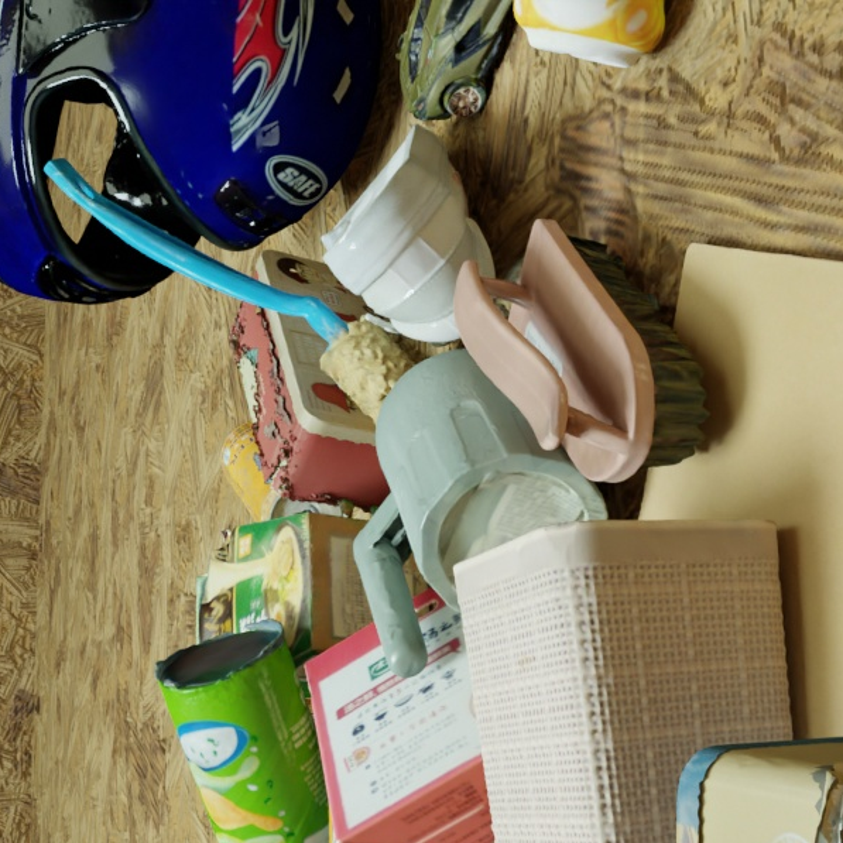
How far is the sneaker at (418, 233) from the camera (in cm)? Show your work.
Opposite edges: (444, 145), (335, 278)
Physical span across the view ≈ 9.0 cm
Apparent span = √((444 - 335)² + (278 - 145)²) = 172 px
Focal length ≈ 1300 px
Distance = focal length · physical span / apparent span = 1300 · 9.0 / 172 = 68.0 cm
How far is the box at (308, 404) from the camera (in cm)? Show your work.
Opposite edges: (282, 251), (317, 502)
Physical span across the view ≈ 15.4 cm
Apparent span = √((317 - 282)² + (502 - 251)²) = 253 px
Distance = focal length · physical span / apparent span = 1300 · 15.4 / 253 = 79.1 cm
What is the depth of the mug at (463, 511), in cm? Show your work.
Opposite edges: (385, 660), (596, 485)
Physical span across the view ≈ 11.9 cm
Apparent span = √((596 - 385)² + (660 - 485)²) = 274 px
Distance = focal length · physical span / apparent span = 1300 · 11.9 / 274 = 56.5 cm
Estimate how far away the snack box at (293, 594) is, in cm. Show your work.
Opposite edges: (194, 608), (370, 608)
Physical span across the view ≈ 10.1 cm
Apparent span = 370 - 194 = 176 px
Distance = focal length · physical span / apparent span = 1300 · 10.1 / 176 = 74.6 cm
